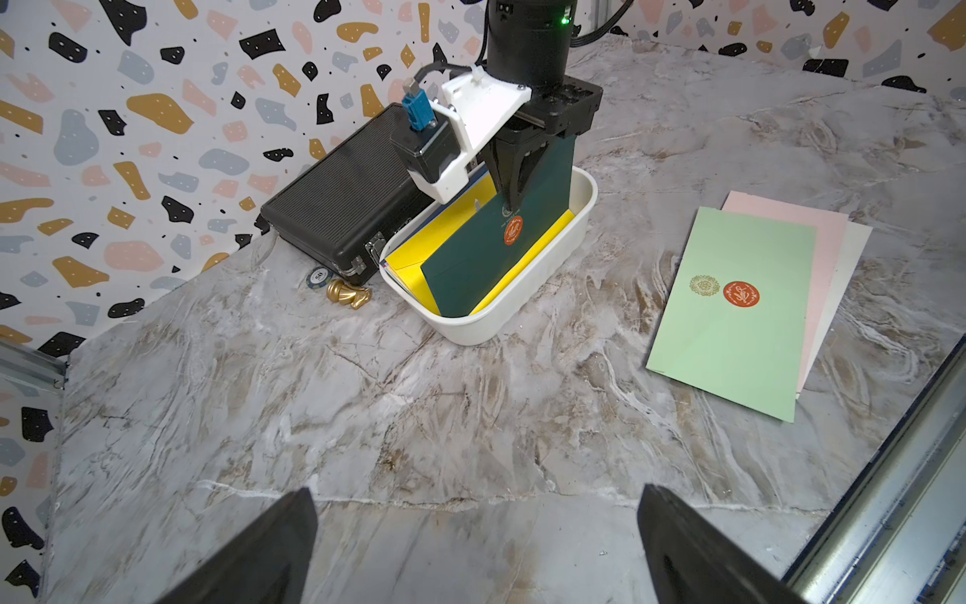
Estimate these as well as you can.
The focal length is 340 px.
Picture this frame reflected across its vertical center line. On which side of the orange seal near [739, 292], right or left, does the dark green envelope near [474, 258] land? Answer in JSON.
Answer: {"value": "right"}
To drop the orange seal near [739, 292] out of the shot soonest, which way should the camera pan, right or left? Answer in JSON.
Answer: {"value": "left"}
